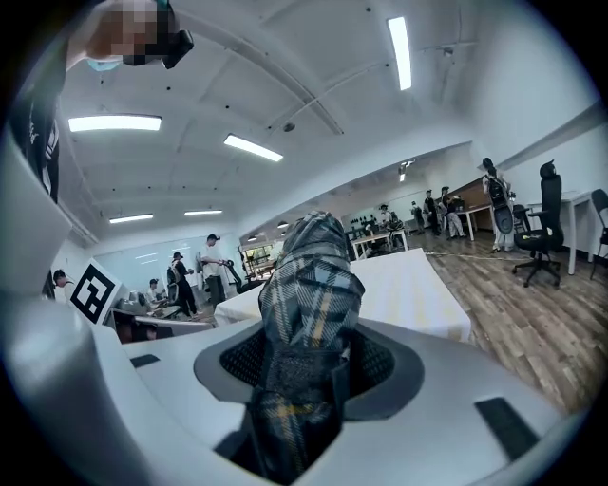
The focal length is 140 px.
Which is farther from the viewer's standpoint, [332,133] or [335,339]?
[332,133]

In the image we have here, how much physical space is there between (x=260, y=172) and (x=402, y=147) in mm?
5799

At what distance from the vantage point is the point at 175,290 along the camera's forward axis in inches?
183.60

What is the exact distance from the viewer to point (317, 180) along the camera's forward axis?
534.9 cm

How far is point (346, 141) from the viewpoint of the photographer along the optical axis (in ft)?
14.420

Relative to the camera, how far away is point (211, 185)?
19.009 feet

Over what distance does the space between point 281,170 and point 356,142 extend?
3.310 metres

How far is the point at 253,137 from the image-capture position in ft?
13.204

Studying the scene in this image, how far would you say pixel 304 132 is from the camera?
13.899ft

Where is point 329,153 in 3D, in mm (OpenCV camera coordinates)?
(861, -3493, 4817)

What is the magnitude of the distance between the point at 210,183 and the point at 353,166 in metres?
6.218

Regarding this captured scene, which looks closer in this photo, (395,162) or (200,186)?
(395,162)

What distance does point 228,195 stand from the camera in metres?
7.000

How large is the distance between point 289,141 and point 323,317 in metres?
5.904

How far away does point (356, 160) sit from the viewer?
4.455 m

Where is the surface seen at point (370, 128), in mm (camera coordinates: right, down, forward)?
(2176, -4021, 3864)

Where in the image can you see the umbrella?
(309, 286)

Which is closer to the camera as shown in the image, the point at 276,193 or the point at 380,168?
the point at 380,168
